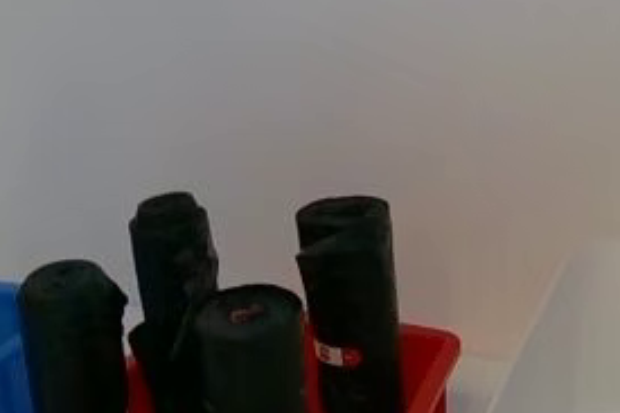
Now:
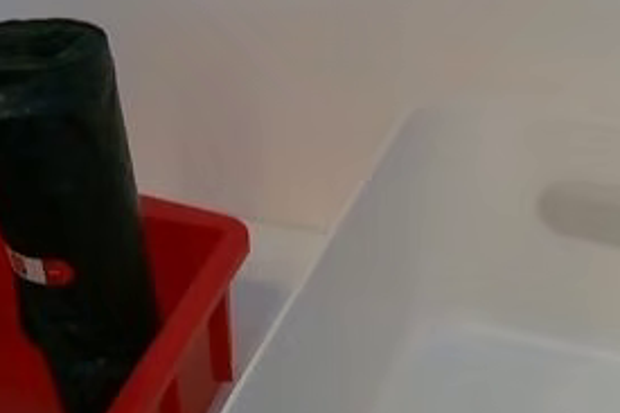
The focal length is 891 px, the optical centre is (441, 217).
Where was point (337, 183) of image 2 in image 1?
[508, 319]
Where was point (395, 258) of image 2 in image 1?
[564, 356]
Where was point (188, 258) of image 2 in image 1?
[423, 360]
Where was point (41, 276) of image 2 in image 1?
[340, 360]
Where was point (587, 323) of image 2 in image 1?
out of view
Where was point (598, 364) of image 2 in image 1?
out of view
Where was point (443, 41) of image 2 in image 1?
[585, 207]
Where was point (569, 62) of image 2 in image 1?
out of view
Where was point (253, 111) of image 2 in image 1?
[446, 267]
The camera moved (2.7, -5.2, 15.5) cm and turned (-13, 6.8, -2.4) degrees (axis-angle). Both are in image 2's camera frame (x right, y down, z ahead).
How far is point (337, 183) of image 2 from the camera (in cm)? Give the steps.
Same point in image 1: (508, 319)
Lens distortion: small
Without the rotation = (508, 319) rotated by (13, -6.8, 2.4) degrees = (402, 116)
Shift in y = 116 - 183 = -67 px
Pixels from centre = 116 - 217 = -101 px
Depth = (focal length * move down - pixels from centre * move ahead) / shift = (891 * (-5.2) - (-101) * 15.5) / (-67) = (-4633.2 - (-1565.5)) / (-67) = -3067.7 / (-67) = 45.8 cm
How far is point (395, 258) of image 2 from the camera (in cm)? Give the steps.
Same point in image 1: (564, 356)
Lens distortion: small
Without the rotation = (564, 356) rotated by (13, -6.8, 2.4) degrees = (455, 155)
Shift in y = 155 - 258 = -103 px
Pixels from centre = 155 - 217 = -62 px
Depth = (focal length * move down - pixels from centre * move ahead) / shift = (891 * (-5.2) - (-62) * 15.5) / (-103) = (-4633.2 - (-961)) / (-103) = -3672.2 / (-103) = 35.7 cm
